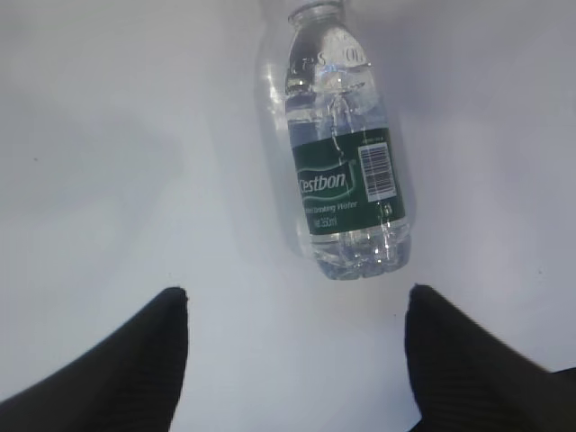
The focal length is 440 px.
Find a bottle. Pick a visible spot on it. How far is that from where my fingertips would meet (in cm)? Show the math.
Where the fingertips would meet: pixel (296, 317), depth ~ 12.0 cm
Bottle: pixel (358, 227), depth ~ 25.7 cm
Ahead = object depth - fingertip depth = 25.7 - 12.0 = 13.7 cm
Right of the fingertips ~ 3.9 cm
Down from the fingertips ~ -1.6 cm
Total distance = sqrt(ahead**2 + right**2 + down**2) = sqrt(13.7**2 + 3.9**2 + (-1.6)**2) = 14.3 cm
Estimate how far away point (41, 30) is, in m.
0.30
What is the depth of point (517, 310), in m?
0.32
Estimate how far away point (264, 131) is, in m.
0.31
